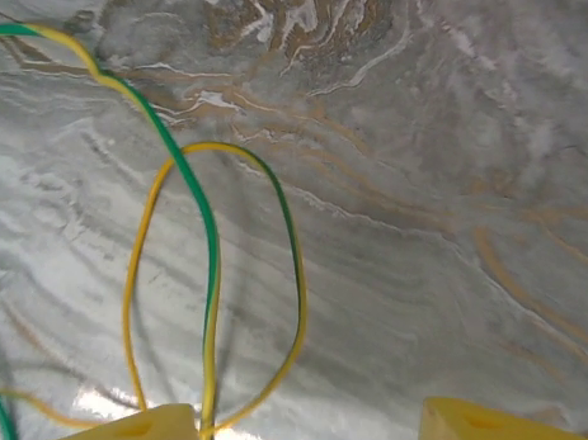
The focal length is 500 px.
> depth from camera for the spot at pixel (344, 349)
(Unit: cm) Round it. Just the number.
13
